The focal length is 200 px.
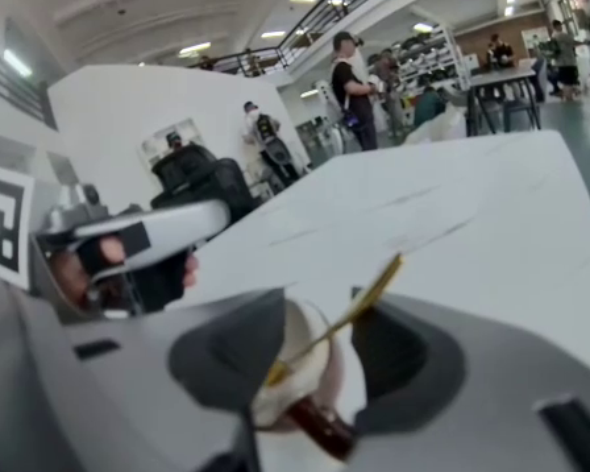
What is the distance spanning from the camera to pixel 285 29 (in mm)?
4460

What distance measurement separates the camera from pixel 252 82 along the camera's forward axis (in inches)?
122.83

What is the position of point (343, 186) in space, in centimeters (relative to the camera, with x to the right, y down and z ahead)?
(11.9, -12.1, 46.9)

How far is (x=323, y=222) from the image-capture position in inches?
14.88

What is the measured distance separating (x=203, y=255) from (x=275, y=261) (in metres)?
0.290

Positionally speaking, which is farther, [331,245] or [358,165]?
[358,165]

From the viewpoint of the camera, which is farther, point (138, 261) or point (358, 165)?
point (358, 165)

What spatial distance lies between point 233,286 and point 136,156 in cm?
334.1

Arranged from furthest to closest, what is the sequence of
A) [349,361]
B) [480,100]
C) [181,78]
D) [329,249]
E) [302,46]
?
[302,46]
[181,78]
[480,100]
[329,249]
[349,361]

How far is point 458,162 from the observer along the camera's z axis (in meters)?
0.291

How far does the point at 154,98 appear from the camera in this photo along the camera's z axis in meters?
2.348

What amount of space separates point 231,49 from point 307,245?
324.69 inches

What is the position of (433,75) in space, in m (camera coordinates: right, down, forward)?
(2.536, -2.836, 2.338)

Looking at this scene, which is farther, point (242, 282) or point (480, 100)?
point (480, 100)

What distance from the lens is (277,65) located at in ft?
15.081

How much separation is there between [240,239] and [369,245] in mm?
340

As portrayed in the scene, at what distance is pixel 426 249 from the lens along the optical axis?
205mm

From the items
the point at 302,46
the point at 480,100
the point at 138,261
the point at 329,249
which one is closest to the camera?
the point at 138,261

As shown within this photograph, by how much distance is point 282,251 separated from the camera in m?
0.362

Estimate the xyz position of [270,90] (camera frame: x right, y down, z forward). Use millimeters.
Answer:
(-571, -2929, 3363)

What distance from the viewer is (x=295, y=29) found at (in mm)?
3637

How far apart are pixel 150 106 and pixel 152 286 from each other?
12.065 ft

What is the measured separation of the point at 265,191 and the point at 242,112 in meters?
1.548
